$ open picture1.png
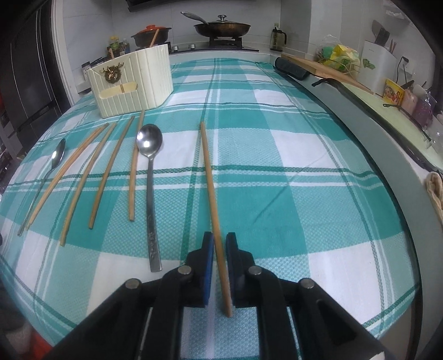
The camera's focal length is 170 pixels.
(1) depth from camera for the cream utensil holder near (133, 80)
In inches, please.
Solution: ~9.1 in
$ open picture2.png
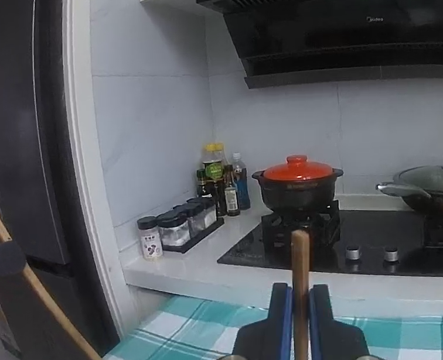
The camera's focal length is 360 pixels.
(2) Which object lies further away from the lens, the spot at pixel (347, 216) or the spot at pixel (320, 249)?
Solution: The spot at pixel (347, 216)
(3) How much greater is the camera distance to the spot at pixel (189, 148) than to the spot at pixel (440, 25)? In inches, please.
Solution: ~17.5 in
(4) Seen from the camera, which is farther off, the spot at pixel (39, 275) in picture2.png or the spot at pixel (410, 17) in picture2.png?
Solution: The spot at pixel (39, 275) in picture2.png
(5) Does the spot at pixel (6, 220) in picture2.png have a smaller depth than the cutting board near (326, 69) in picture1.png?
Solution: No
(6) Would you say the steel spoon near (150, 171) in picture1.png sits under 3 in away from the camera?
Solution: No
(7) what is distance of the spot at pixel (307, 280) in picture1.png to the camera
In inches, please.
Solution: ~2.4 in
